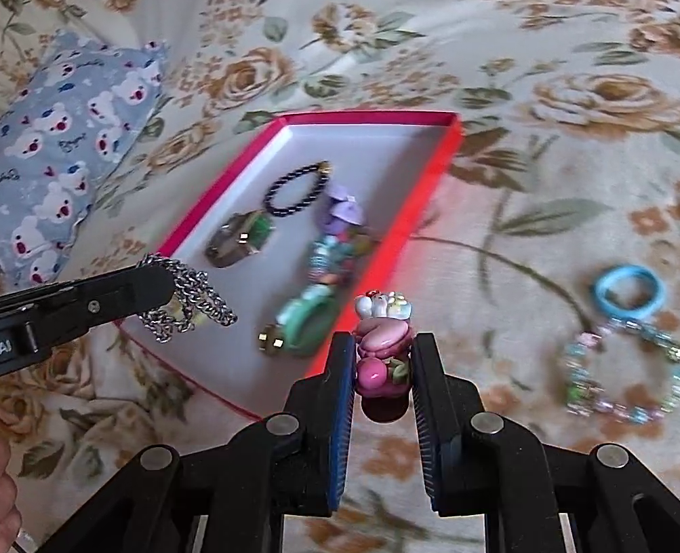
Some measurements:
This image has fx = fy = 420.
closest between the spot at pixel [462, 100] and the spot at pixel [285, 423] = The spot at pixel [285, 423]
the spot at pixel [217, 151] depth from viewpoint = 0.54 m
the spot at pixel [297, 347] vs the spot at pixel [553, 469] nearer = The spot at pixel [553, 469]
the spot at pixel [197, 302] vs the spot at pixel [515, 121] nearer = The spot at pixel [197, 302]
